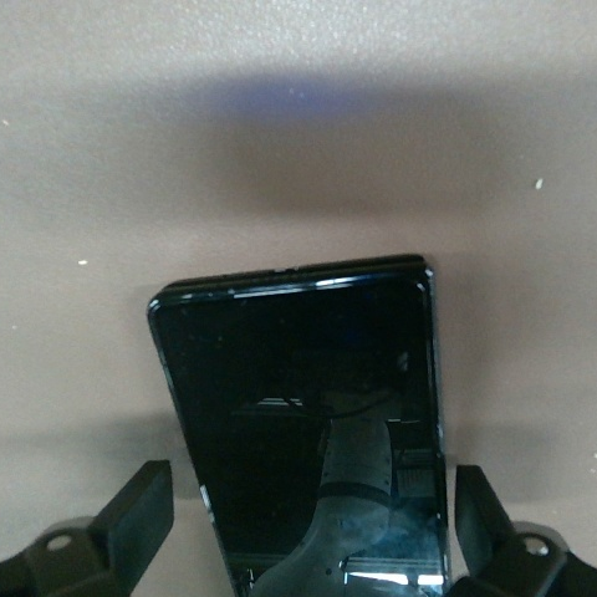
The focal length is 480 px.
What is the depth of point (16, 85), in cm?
10.4
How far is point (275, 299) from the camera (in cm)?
11.7
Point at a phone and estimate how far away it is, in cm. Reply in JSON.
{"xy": [301, 372], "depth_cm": 12.5}
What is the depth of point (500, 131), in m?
0.11
